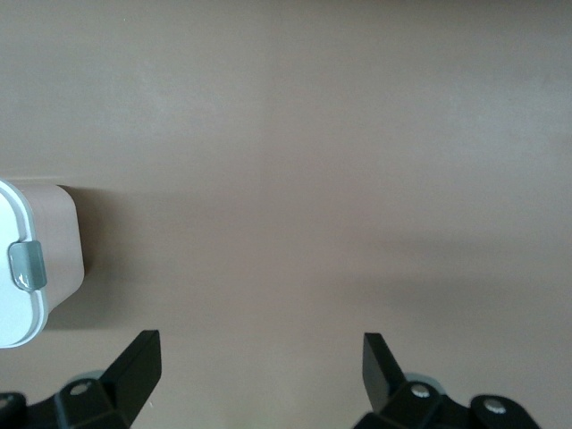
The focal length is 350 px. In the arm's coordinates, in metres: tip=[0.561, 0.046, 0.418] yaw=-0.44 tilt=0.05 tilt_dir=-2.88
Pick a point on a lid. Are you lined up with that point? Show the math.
Lid: pixel (22, 270)
Going straight down, the gripper lands at: (288, 214)
Offset right in the image ≈ -0.334 m
Offset up in the image ≈ -0.044 m
Image right, in the arm's axes = (cos(yaw), sin(yaw)) = (cos(-0.44), sin(-0.44)) = (0.905, -0.426)
Image up, in the arm's axes = (-sin(yaw), cos(yaw)) = (0.426, 0.905)
Move = offset right * image right + offset up * image up = -0.334 * (0.905, -0.426) + (-0.044) * (0.426, 0.905) = (-0.321, 0.102) m
Goal = tip + move = (0.561, 0.046) + (-0.321, 0.102) = (0.240, 0.148) m
Distance to move = sqrt((-0.321)^2 + 0.102^2) = 0.337 m
Lined up (within 0.02 m)? 0.337 >= 0.02, so no
